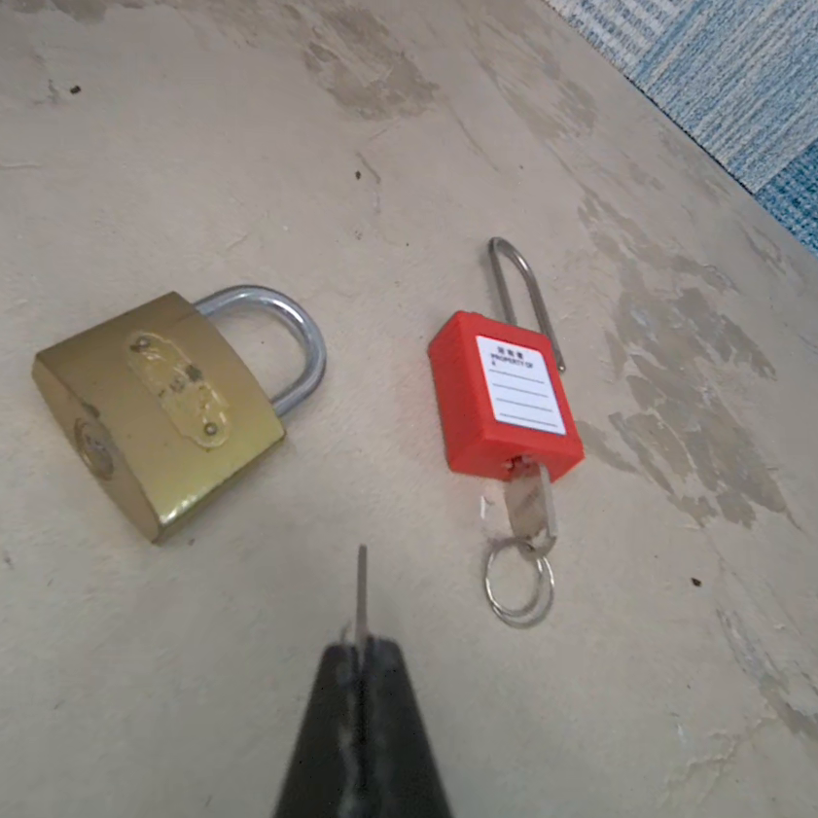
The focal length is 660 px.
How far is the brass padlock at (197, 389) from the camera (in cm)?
15.8
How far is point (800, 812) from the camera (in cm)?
19.0
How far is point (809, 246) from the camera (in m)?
0.502
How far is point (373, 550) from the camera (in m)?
0.174
